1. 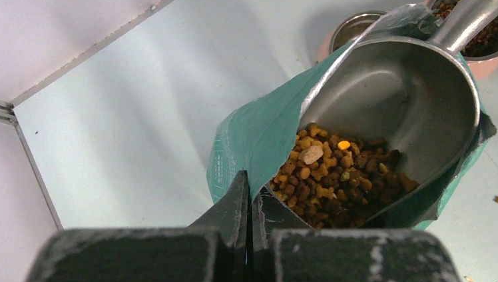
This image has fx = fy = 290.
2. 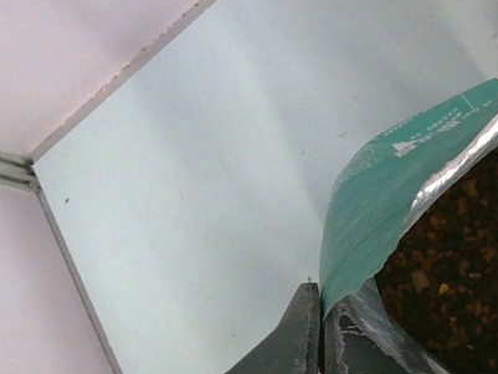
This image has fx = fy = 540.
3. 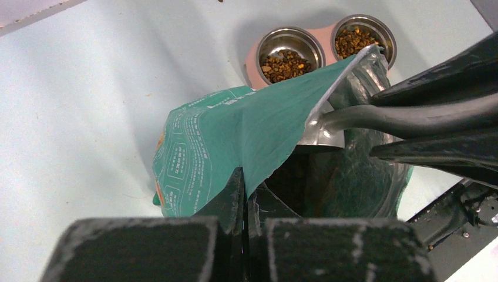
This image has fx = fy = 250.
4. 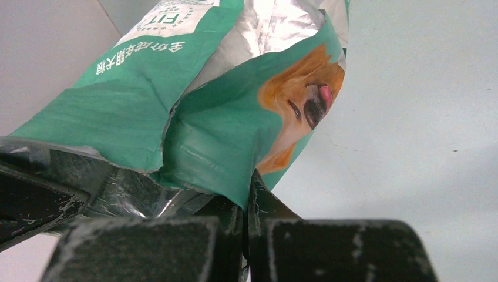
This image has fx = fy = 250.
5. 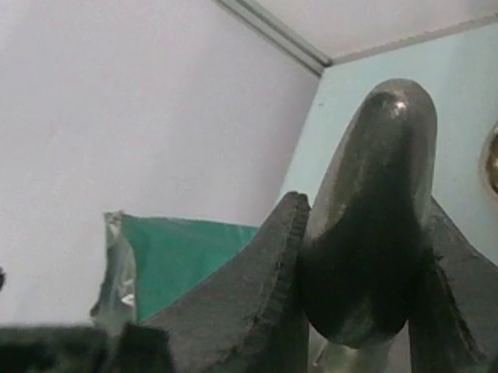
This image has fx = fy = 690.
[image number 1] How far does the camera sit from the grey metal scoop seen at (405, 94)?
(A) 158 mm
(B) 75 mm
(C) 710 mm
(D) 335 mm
A
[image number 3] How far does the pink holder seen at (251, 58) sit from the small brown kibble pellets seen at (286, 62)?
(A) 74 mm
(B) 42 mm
A
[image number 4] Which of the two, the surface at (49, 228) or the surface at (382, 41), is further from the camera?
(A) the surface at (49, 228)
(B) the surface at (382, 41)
B
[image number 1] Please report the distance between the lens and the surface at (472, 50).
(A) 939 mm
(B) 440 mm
B
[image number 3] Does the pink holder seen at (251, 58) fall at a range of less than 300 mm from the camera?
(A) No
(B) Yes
A
